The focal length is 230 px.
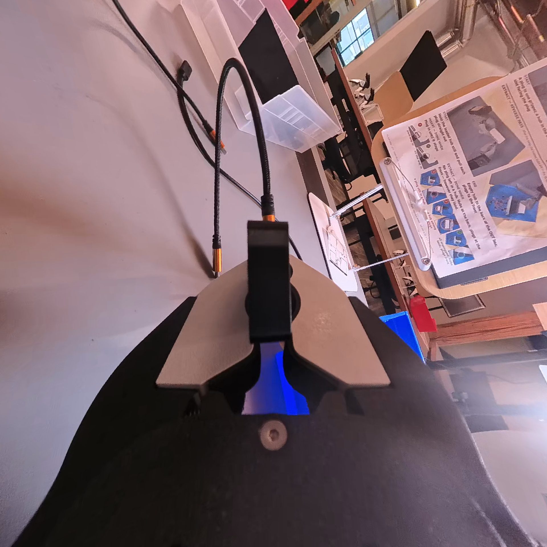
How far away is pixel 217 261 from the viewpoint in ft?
0.665

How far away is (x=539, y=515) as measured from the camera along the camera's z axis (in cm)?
312.6

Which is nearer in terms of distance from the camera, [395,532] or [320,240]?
[395,532]

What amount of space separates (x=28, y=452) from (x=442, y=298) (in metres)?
3.001

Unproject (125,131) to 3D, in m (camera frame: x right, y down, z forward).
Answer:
(-0.119, -0.114, 0.184)

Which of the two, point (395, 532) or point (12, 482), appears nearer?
point (395, 532)

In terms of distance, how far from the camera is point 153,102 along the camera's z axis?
0.720ft

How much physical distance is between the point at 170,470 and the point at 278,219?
1.084ft

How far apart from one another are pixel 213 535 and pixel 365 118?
246.4cm

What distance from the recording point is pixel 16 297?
108 millimetres

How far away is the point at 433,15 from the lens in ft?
12.000

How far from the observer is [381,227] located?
70.63 inches

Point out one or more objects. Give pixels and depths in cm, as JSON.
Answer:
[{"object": "slim black hub", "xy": [267, 278], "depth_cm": 6.5}]

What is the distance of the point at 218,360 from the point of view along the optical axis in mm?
69

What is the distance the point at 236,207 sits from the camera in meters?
0.274

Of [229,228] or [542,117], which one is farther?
[542,117]

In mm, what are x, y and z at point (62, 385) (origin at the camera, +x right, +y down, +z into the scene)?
(-102, 54, 111)

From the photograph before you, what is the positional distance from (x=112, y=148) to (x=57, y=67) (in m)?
0.057
